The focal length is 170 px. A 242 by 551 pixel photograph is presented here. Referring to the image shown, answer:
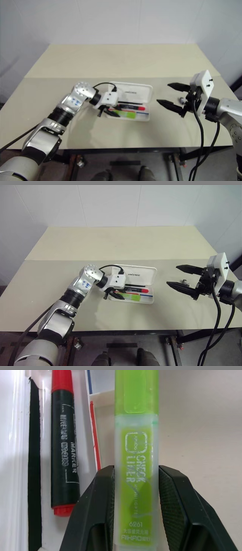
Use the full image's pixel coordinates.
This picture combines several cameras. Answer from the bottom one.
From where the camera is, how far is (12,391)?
5.36 inches

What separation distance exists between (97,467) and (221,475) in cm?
8.1

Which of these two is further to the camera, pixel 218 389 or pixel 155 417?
pixel 218 389

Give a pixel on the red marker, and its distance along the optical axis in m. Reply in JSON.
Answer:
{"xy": [63, 463], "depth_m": 0.114}

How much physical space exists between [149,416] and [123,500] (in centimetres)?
4.8

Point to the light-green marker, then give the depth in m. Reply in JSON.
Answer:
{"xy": [136, 419], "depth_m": 0.095}

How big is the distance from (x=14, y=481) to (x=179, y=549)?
0.340 ft

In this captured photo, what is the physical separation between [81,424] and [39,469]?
46 mm

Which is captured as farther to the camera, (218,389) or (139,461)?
(218,389)

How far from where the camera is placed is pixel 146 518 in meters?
0.09

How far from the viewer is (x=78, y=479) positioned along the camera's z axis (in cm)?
11.6

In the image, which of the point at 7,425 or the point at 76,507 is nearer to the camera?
the point at 76,507

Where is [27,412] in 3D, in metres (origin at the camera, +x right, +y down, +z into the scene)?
(-0.070, -0.036, 0.130)

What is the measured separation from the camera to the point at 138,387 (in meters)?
0.10

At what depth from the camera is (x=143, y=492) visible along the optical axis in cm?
9.0

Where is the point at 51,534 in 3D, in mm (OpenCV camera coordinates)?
(-45, 48, 113)

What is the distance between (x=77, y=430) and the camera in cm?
13.5

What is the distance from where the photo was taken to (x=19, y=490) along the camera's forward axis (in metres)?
0.11

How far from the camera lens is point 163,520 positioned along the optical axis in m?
0.09
